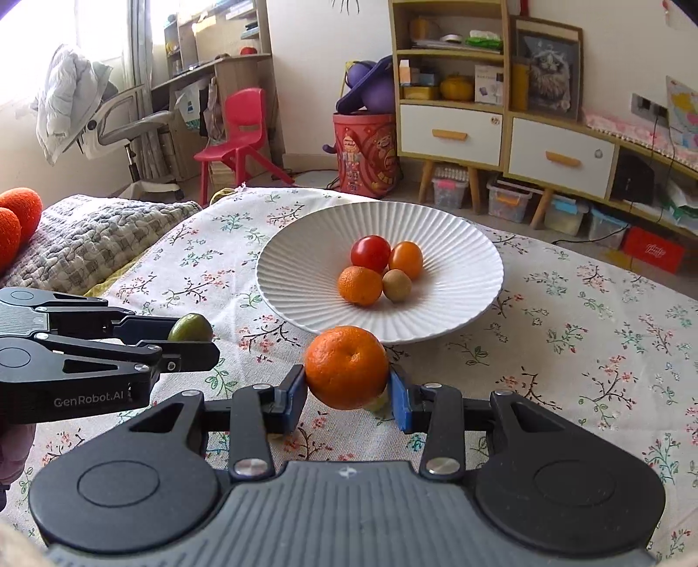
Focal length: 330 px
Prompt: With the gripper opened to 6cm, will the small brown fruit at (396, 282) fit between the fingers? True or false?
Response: True.

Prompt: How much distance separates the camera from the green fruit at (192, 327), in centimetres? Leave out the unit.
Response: 18.0

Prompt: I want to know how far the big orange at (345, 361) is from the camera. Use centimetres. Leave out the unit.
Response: 12.7

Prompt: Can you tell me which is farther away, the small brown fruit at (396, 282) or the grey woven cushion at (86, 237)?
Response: grey woven cushion

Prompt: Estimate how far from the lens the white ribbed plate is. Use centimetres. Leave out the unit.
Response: 29.5

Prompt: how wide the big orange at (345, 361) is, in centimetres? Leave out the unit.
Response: 3.4

